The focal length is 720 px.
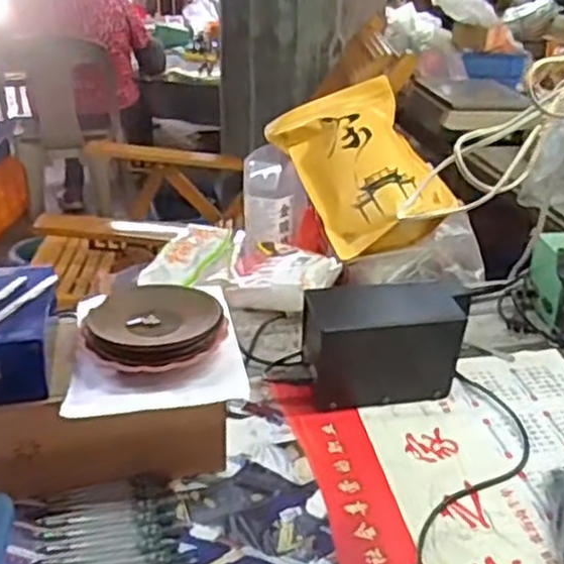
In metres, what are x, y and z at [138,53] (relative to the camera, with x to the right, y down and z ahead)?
(-0.509, -0.812, 2.548)

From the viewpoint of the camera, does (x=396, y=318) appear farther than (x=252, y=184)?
No

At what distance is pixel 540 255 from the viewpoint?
90.7 cm

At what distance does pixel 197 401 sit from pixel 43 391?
0.418ft

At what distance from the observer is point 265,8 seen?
177.2 centimetres

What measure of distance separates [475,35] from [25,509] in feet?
5.77

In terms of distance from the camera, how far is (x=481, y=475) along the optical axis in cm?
68.1

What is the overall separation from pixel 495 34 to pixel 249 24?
2.305 feet

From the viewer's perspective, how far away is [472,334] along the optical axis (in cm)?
90.3

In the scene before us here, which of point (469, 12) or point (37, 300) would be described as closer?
point (37, 300)

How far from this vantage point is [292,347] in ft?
2.88

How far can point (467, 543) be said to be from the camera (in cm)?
61.7

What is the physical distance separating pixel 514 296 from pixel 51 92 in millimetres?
1748

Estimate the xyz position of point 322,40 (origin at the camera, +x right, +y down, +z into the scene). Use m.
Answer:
(0.103, -0.616, 1.795)

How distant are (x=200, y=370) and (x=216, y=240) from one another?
0.41 m

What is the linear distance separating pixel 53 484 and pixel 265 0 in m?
1.42

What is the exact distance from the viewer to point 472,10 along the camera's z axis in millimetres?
1940

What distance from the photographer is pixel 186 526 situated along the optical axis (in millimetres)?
631

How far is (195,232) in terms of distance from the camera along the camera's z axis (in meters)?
1.04

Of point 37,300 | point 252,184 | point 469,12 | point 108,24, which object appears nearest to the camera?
point 37,300

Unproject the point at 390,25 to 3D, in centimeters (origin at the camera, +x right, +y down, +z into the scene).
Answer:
(30.2, -71.3, 194.0)

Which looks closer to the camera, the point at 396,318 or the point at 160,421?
the point at 160,421

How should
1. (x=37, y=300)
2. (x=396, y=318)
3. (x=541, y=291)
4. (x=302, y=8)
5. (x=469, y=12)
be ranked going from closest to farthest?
1. (x=37, y=300)
2. (x=396, y=318)
3. (x=541, y=291)
4. (x=302, y=8)
5. (x=469, y=12)
